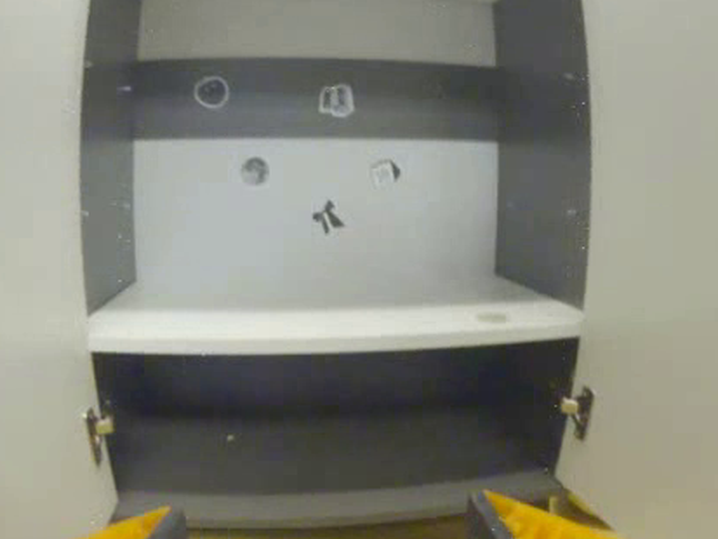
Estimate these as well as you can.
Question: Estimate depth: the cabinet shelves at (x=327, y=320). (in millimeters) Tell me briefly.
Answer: The camera is separated from the cabinet shelves at (x=327, y=320) by 553 millimetres.

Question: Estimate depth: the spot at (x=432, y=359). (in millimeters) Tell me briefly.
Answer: The camera is separated from the spot at (x=432, y=359) by 775 millimetres.

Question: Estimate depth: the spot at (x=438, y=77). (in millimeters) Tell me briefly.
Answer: The camera is separated from the spot at (x=438, y=77) by 739 millimetres.

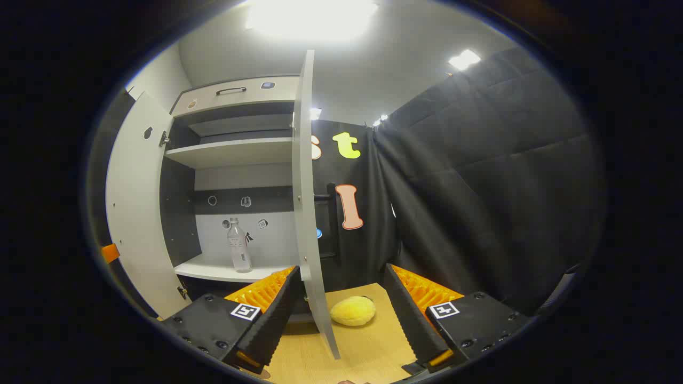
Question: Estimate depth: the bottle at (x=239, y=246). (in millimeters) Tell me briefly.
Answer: The camera is separated from the bottle at (x=239, y=246) by 542 millimetres.

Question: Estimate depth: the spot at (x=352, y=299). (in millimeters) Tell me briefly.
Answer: The camera is separated from the spot at (x=352, y=299) by 630 millimetres.

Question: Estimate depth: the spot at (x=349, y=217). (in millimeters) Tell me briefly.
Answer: The camera is separated from the spot at (x=349, y=217) by 999 millimetres.

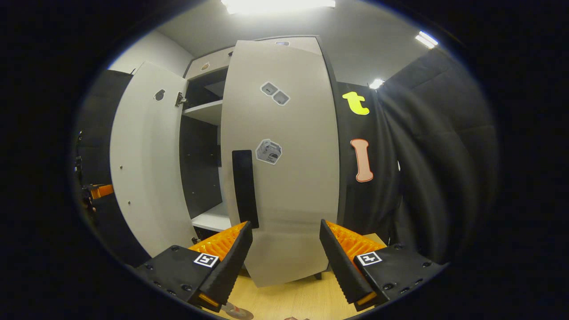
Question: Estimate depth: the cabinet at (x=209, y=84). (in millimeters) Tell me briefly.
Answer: The camera is separated from the cabinet at (x=209, y=84) by 447 millimetres.

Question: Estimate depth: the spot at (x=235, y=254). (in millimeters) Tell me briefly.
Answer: The camera is separated from the spot at (x=235, y=254) by 84 millimetres.

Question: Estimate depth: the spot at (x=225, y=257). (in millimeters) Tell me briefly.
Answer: The camera is separated from the spot at (x=225, y=257) by 73 millimetres.

